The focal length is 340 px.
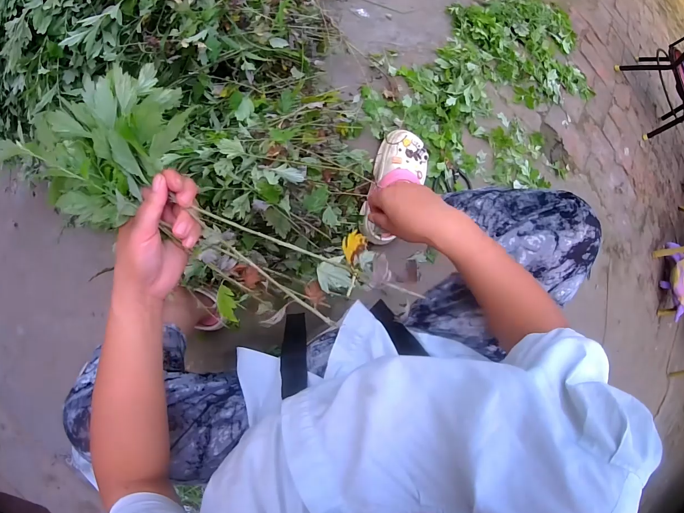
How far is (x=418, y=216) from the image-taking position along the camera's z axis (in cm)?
37.5

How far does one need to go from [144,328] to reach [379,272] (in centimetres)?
21.4

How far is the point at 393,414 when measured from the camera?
218mm

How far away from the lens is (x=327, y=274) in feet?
0.972

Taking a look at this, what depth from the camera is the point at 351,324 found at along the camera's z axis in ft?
1.240

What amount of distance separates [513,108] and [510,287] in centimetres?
72.5

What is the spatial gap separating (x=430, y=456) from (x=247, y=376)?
0.282m

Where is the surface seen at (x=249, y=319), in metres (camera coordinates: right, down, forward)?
(-0.220, 0.154, 0.793)

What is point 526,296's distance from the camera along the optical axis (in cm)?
33.5

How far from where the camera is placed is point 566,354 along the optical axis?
0.672 ft

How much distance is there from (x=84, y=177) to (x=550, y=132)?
1106 millimetres

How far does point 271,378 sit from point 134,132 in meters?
0.319

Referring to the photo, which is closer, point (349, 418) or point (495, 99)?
point (349, 418)

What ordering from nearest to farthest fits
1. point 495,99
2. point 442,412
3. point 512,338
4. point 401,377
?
point 442,412, point 401,377, point 512,338, point 495,99

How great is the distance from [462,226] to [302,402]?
0.249m

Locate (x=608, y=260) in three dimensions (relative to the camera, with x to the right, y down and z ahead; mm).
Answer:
(938, 25, 917)

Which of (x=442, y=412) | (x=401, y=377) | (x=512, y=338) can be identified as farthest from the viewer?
(x=512, y=338)

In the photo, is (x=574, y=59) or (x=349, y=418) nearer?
(x=349, y=418)

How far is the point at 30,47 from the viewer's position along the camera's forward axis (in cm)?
28.2

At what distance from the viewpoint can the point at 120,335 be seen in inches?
9.72

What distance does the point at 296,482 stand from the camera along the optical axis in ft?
0.650

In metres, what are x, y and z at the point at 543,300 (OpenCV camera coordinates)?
(0.230, 0.051, 0.337)
